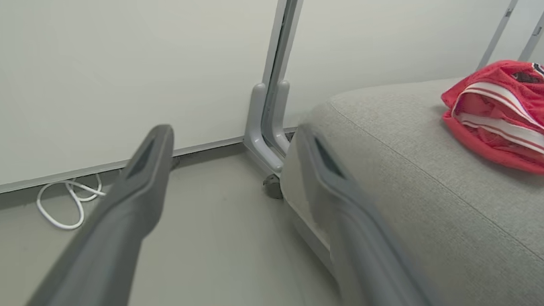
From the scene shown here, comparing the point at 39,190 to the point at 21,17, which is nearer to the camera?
the point at 21,17

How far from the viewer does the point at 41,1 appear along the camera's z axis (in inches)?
18.59

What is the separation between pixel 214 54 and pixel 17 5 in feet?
1.25

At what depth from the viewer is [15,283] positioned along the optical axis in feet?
1.82

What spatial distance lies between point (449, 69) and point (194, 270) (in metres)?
1.24

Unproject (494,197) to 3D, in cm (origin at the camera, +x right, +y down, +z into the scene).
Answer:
(26.9, 5.3, 42.3)

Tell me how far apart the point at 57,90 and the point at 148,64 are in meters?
0.18

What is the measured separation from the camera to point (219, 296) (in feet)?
2.07

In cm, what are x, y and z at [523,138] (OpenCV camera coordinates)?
(30.9, -1.8, 41.9)

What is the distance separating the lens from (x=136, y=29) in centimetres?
58.4

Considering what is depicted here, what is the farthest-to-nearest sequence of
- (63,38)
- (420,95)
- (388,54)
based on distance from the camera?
(388,54), (420,95), (63,38)

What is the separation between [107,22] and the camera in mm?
548

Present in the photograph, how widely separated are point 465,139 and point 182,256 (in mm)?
544

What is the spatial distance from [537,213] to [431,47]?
932mm

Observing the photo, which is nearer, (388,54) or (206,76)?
(206,76)

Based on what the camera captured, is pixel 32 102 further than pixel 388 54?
No

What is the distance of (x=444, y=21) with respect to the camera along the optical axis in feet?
3.69

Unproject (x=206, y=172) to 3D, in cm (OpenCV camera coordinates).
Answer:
(-17.4, 5.1, 89.1)

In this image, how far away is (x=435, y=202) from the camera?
1.457ft

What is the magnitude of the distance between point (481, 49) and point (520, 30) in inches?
5.81

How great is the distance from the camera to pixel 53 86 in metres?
0.56

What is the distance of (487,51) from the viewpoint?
1425 millimetres

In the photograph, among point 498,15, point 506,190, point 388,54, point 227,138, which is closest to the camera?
point 506,190
